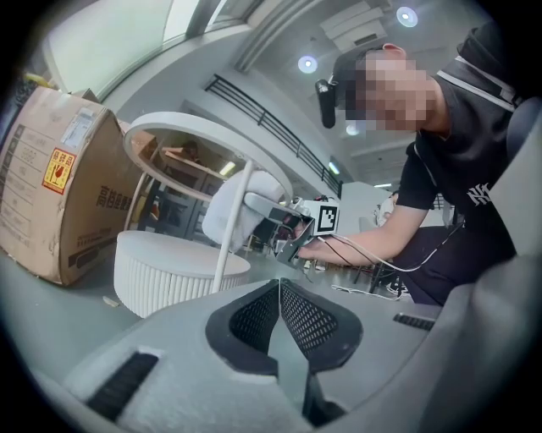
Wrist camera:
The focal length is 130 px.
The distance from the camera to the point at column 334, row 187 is 5.54 metres.
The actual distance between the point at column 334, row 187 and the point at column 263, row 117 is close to 4.18 metres.
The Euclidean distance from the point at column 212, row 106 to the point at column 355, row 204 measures 5.74 metres.
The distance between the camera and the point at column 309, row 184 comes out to 4.13 metres.
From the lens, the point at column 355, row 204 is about 4.85 metres away.
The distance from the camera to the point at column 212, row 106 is 2.05 metres.
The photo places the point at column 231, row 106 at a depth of 2.50 metres.
